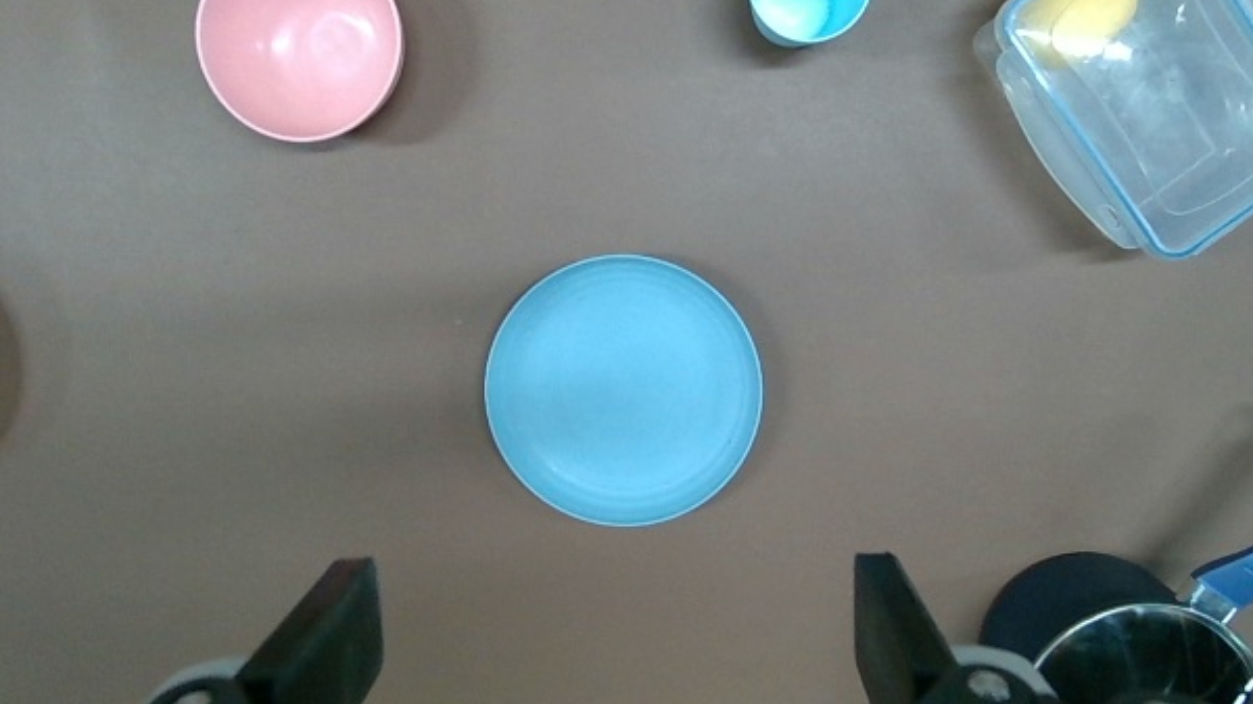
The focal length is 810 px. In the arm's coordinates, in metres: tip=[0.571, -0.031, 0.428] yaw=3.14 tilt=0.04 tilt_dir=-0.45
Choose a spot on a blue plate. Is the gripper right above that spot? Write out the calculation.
Blue plate: at (623, 364)
Where the gripper would land: (673, 295)
Error right in the picture: about -0.038 m
Error up in the picture: about -0.051 m
Picture right, in the arm's axes = (cos(yaw), sin(yaw)) = (cos(3.14), sin(3.14)) = (-1.000, 0.002)
Picture up, in the arm's axes = (-sin(yaw), cos(yaw)) = (-0.002, -1.000)
Move = error right * picture right + error up * picture up = -0.038 * (-1.000, 0.002) + (-0.051) * (-0.002, -1.000) = (0.038, 0.051) m
Target = tip + move = (0.571, -0.031) + (0.038, 0.051) = (0.609, 0.020) m
Length of the move = sqrt(0.038^2 + 0.051^2) = 0.064 m
Lined up (within 0.02 m)? 0.064 >= 0.02, so no
